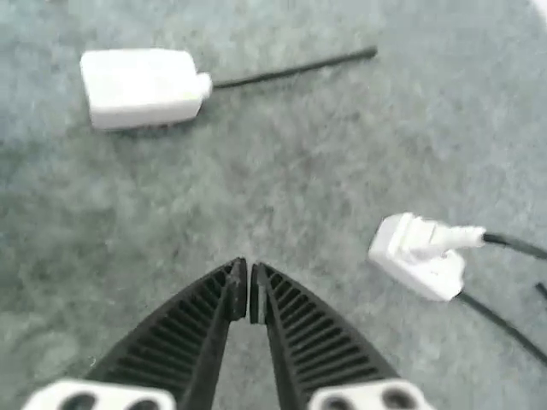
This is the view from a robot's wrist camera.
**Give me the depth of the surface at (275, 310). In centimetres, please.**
The depth of the surface at (275, 310) is 10.0 cm.

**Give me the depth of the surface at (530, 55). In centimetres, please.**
The depth of the surface at (530, 55) is 34.1 cm.

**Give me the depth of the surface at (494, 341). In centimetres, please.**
The depth of the surface at (494, 341) is 23.4 cm.

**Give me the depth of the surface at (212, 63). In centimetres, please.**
The depth of the surface at (212, 63) is 21.4 cm.

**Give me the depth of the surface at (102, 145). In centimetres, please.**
The depth of the surface at (102, 145) is 18.0 cm.

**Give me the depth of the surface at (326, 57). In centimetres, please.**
The depth of the surface at (326, 57) is 24.8 cm.

